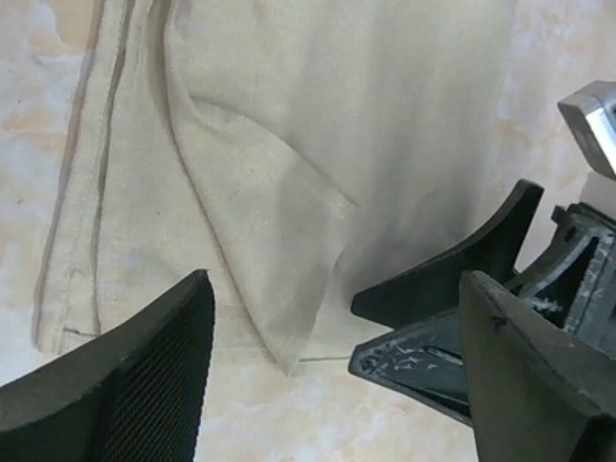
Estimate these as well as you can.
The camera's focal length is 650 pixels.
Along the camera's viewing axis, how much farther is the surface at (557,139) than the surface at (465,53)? 6.7 cm
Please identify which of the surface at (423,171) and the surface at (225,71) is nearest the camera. The surface at (225,71)
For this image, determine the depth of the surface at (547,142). 45.8 cm
